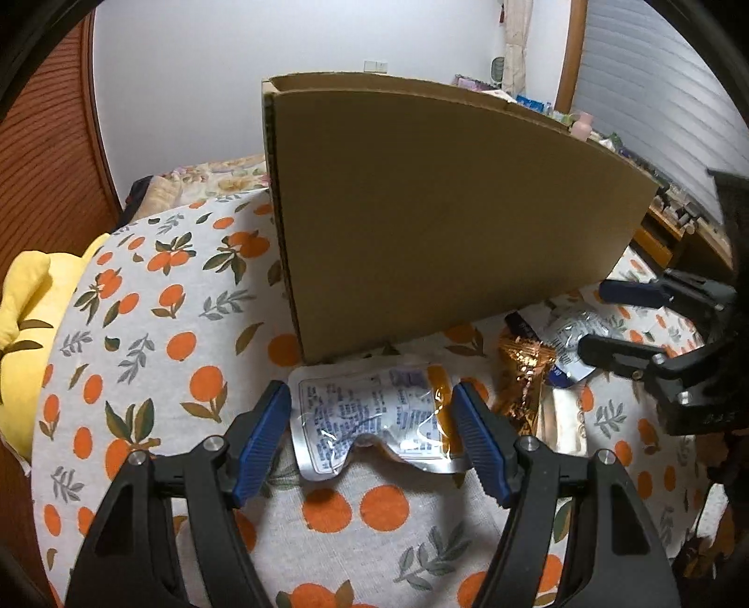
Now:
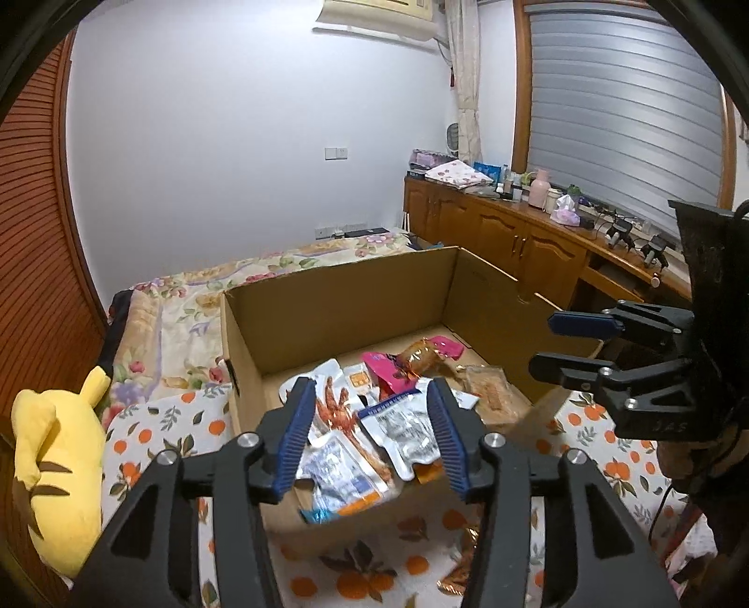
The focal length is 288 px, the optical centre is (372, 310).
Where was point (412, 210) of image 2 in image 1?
hidden
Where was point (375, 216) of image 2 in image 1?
hidden
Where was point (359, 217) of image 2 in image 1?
hidden
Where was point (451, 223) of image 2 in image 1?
hidden
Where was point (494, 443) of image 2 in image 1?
on the gripper
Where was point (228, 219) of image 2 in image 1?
[258, 121]
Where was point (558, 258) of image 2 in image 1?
hidden
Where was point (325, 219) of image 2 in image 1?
hidden
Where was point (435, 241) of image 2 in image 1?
hidden
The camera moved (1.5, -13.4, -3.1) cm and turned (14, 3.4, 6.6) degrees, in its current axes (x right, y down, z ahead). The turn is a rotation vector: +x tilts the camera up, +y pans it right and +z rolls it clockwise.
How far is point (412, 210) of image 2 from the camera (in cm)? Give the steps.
Match in image 1: hidden, so can't triangulate
Estimated depth ≈ 221.8 cm
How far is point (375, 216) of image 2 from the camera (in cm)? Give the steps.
Match in image 1: hidden, so can't triangulate
Estimated depth ≈ 227.0 cm
